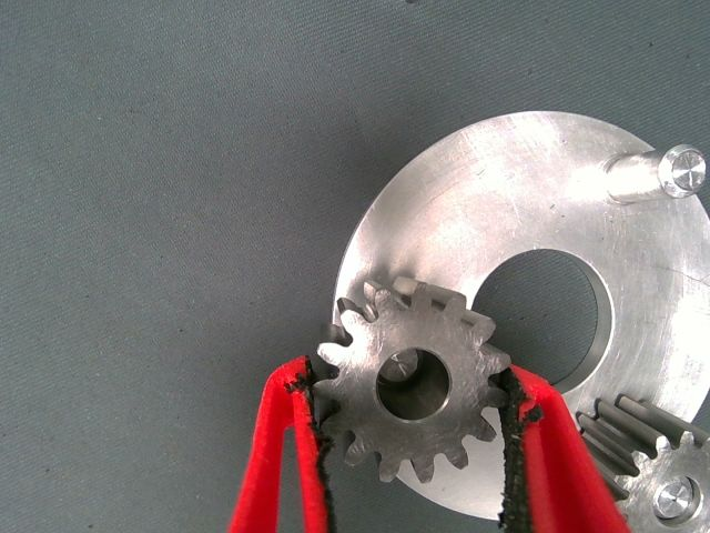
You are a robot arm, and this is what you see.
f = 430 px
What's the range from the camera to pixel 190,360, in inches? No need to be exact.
5 inches.

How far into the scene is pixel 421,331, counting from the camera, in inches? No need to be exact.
3 inches.

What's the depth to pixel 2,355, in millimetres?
127 millimetres.

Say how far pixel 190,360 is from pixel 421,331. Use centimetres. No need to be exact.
8 centimetres.

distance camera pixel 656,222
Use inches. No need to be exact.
5 inches.

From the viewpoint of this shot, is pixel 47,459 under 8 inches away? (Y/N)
Y.

